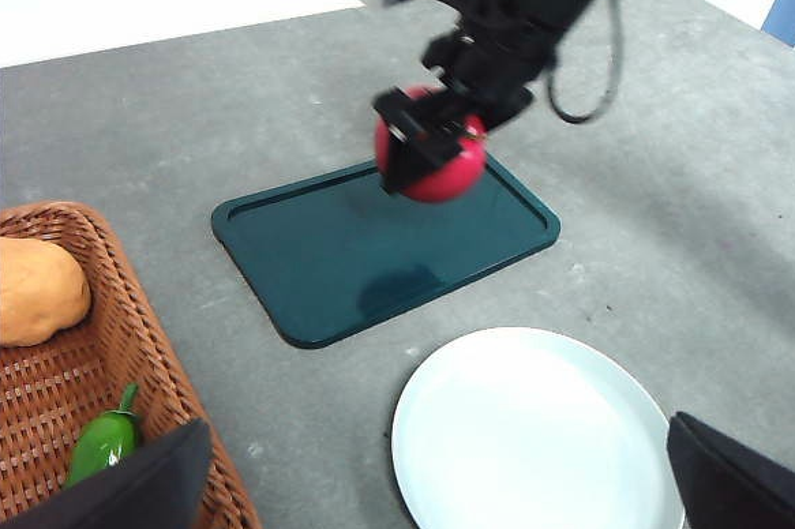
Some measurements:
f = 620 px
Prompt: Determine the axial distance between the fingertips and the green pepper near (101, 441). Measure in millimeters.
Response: Close to 169 mm.

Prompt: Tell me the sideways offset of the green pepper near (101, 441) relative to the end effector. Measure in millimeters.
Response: Best guess: 177 mm to the left.

